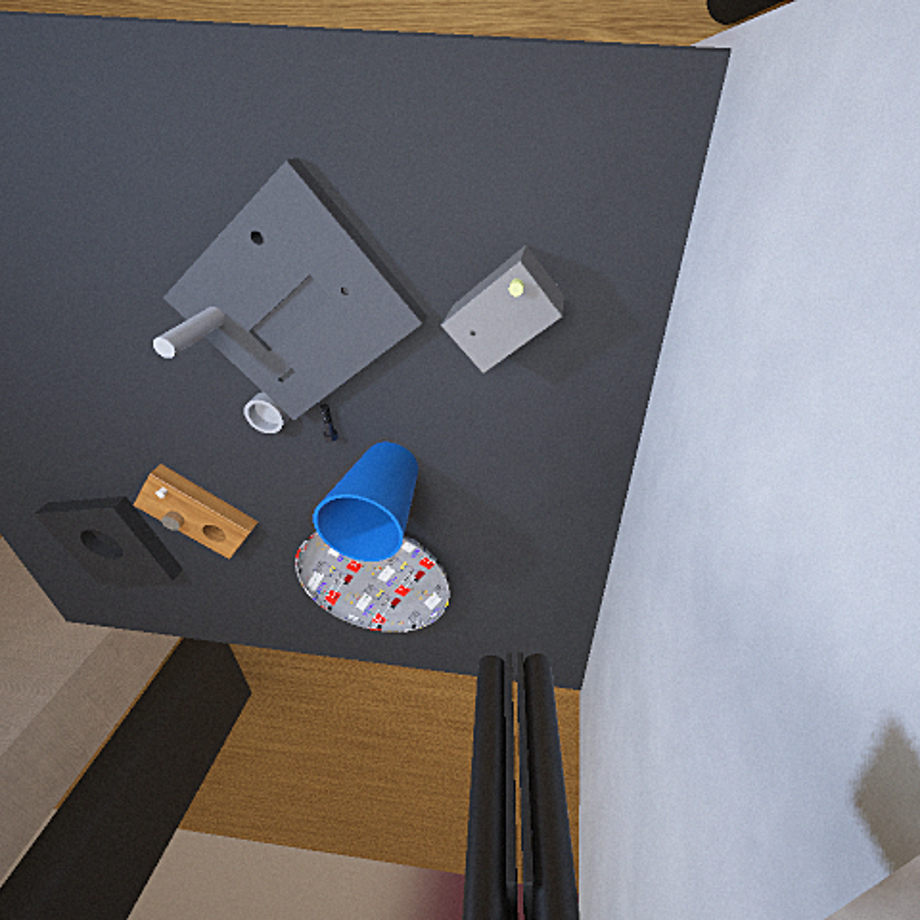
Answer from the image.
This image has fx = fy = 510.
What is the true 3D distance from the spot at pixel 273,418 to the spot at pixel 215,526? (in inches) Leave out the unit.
6.7
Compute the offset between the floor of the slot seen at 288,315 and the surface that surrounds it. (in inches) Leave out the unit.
0.2
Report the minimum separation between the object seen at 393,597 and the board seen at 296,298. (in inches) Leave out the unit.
5.0
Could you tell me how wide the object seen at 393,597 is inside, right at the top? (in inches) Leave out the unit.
6.9
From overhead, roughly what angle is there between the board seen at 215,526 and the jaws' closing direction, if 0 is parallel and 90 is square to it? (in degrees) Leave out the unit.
42
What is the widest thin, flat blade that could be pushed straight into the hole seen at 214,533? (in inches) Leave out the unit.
1.0
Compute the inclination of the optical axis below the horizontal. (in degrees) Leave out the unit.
52
